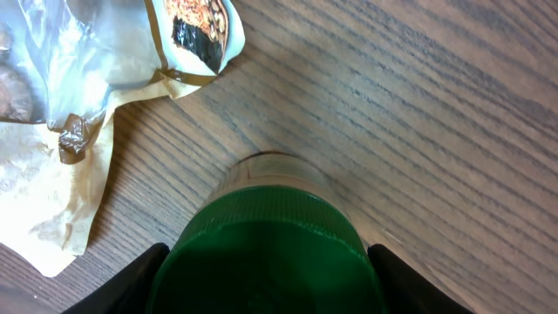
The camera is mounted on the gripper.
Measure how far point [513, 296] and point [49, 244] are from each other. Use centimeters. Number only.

25.2

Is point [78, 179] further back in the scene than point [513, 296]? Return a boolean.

False

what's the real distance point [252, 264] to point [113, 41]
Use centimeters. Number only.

10.6

